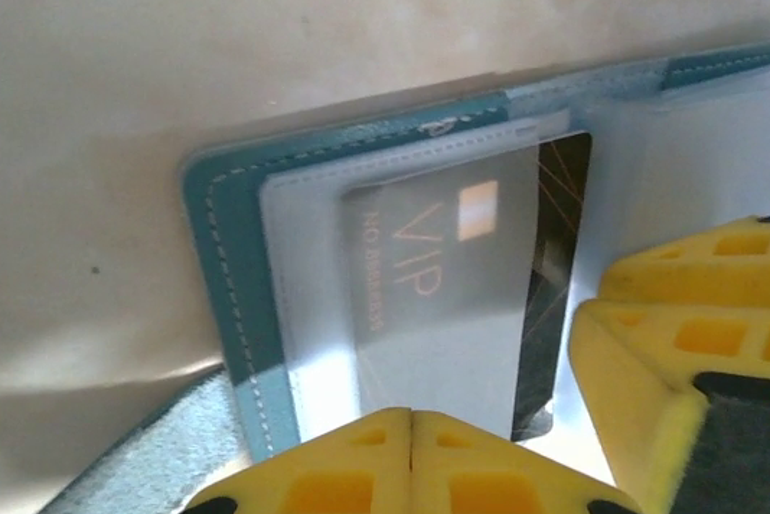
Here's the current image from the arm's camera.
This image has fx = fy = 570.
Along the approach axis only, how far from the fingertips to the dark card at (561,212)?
0.041 meters
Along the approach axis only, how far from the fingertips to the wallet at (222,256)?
0.009 meters
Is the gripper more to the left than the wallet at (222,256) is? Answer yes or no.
no
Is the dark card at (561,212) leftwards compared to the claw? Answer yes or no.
no
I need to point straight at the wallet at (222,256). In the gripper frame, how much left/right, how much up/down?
0.030 meters to the left; 0.029 meters up
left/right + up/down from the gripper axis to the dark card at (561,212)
0.032 meters to the right; 0.023 meters up
